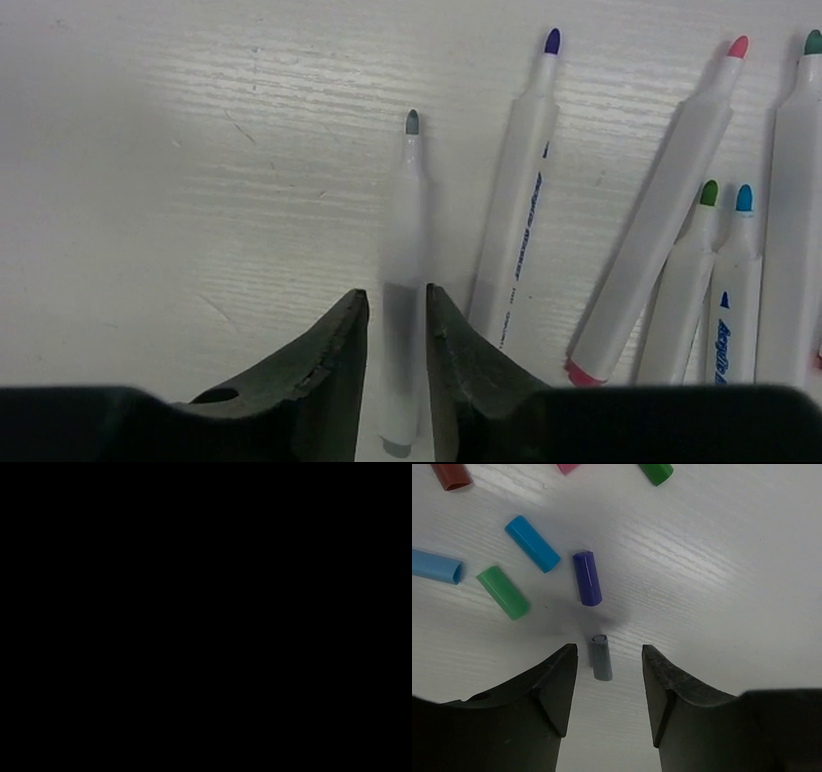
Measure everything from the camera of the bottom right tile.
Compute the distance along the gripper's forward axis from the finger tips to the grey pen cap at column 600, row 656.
roughly 0.2 inches
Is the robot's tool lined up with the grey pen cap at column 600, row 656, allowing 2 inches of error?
yes
